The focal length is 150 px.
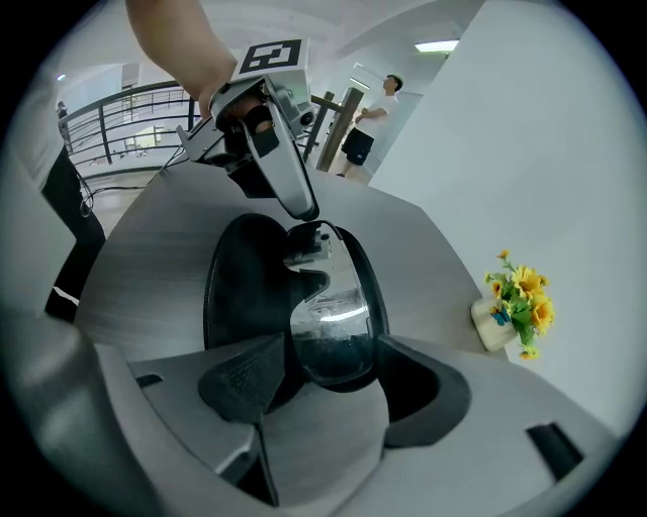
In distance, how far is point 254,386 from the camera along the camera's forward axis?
5.8 cm

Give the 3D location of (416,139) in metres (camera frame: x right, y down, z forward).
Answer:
(0.411, -0.552, 0.533)

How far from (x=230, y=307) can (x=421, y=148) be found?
32.55 inches

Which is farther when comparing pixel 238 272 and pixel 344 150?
pixel 344 150

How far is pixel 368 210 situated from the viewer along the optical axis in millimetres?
333

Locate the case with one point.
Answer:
[238,293]

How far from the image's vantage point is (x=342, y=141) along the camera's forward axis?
1558 millimetres

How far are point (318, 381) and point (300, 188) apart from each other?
0.480 ft

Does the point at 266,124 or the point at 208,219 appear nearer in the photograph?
the point at 266,124

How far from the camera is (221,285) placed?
9.0 cm

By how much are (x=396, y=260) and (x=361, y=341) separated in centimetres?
20.1

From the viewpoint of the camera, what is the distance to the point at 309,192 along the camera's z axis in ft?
0.399

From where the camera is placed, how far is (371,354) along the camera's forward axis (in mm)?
92

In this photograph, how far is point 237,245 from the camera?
0.373 feet

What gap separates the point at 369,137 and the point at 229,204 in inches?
76.29

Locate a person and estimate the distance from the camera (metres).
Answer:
(368, 121), 1.343 metres

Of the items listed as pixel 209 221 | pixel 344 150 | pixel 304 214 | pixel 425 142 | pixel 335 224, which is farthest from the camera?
pixel 344 150

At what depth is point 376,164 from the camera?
2.959 m

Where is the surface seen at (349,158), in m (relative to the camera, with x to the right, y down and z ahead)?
(0.283, -1.257, 1.666)
